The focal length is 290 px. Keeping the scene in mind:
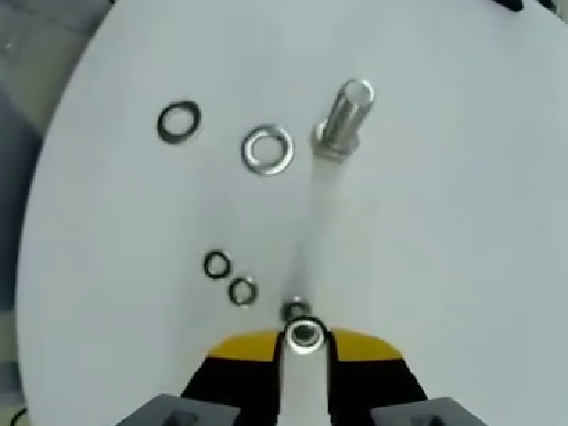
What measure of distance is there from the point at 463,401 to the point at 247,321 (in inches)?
7.50

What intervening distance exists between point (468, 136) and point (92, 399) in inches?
14.86

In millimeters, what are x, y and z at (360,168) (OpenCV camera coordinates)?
(53, -31, 197)

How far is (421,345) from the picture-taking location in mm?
179

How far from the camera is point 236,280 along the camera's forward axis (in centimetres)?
18.2

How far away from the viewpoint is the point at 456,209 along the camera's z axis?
19.6cm

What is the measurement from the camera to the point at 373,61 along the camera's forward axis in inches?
8.40

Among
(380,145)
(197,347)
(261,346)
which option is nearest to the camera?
(261,346)

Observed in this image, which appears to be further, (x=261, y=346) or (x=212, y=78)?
(x=212, y=78)

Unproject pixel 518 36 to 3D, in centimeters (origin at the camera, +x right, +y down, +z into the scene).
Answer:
(31.0, -23.3, 24.1)

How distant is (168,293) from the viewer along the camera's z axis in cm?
17.8

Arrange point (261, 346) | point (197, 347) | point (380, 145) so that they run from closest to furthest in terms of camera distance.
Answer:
point (261, 346) < point (197, 347) < point (380, 145)

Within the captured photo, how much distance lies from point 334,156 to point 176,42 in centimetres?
16.8

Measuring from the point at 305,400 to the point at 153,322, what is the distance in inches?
4.51

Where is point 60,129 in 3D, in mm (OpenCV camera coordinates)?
(-196, -70, 193)

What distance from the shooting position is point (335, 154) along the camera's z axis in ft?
0.626

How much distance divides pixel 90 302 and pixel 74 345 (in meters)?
0.043

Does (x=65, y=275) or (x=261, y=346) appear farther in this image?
(x=65, y=275)

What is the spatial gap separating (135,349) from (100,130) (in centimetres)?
16.7

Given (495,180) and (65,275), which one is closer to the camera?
(65,275)

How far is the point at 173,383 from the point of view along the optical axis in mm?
167

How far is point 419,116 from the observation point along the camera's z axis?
207 mm

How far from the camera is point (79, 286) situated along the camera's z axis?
17.5 cm
